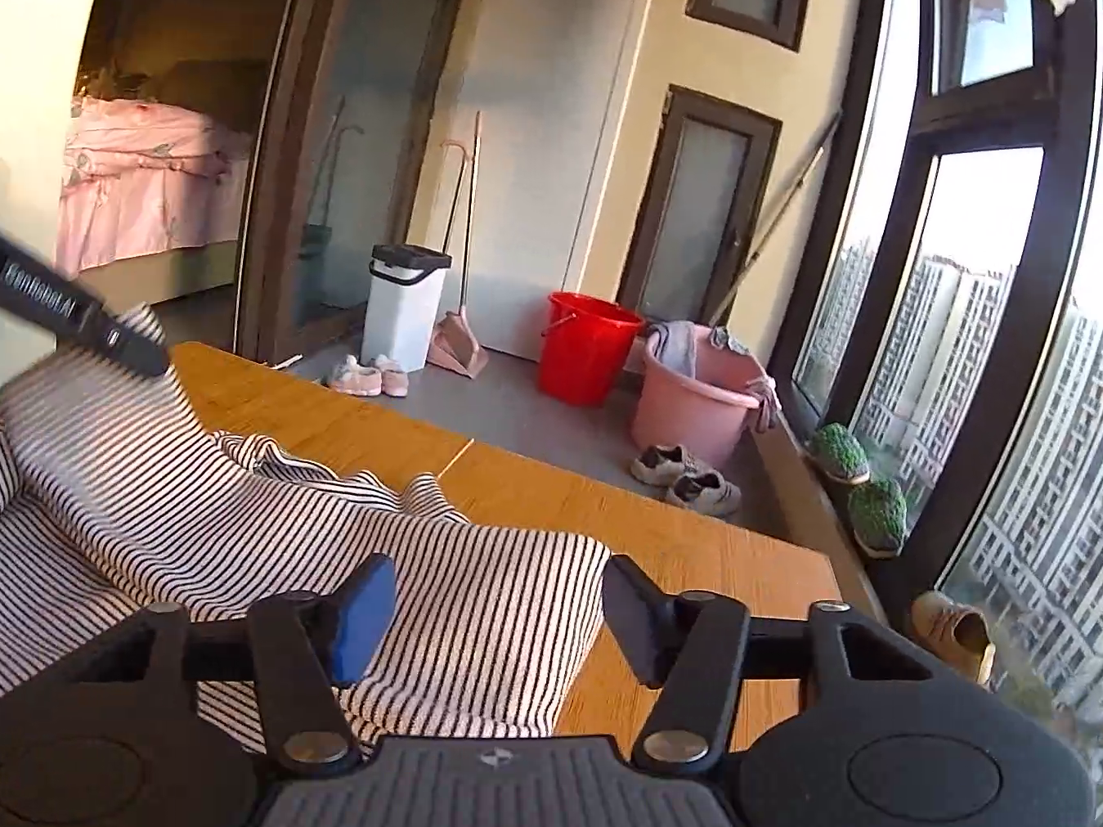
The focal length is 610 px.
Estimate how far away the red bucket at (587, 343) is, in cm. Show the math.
Physical size: about 28.7 cm
Edges: (542, 340), (624, 363)
Size in pixels = sqrt((624 - 542)^2 + (363 - 340)^2) = 85 px
Distance = focal length * physical size / size in pixels = 610 * 28.7 / 85 = 206.0 cm
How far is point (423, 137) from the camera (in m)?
2.102
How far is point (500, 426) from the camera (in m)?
1.750
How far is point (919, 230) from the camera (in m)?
1.232
